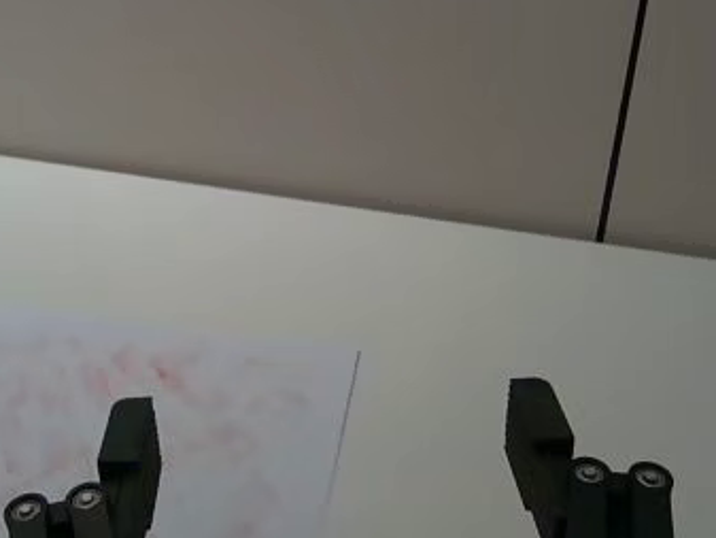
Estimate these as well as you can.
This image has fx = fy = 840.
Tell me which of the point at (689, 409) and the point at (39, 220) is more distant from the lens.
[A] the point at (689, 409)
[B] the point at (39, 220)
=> B
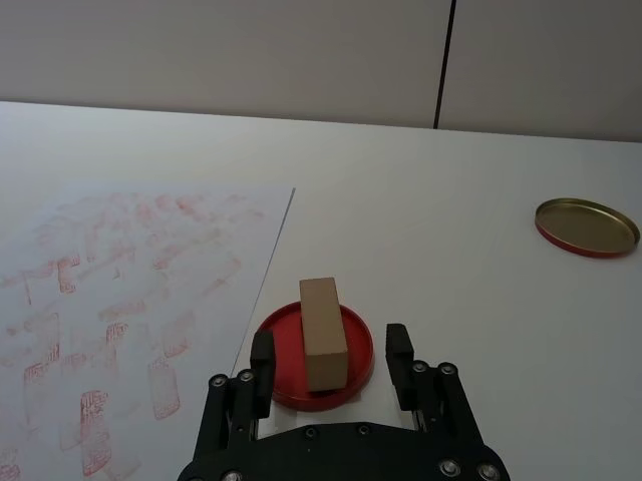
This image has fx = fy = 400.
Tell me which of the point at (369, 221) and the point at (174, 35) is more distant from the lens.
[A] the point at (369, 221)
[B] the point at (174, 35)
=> B
